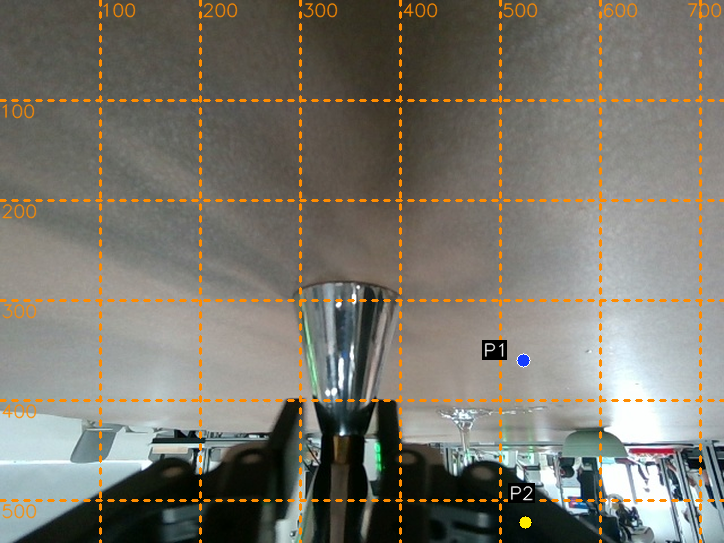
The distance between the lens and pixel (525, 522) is 3.6 in.
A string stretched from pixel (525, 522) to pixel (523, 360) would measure 7.1 in.
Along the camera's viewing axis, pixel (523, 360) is 10.3 in out.
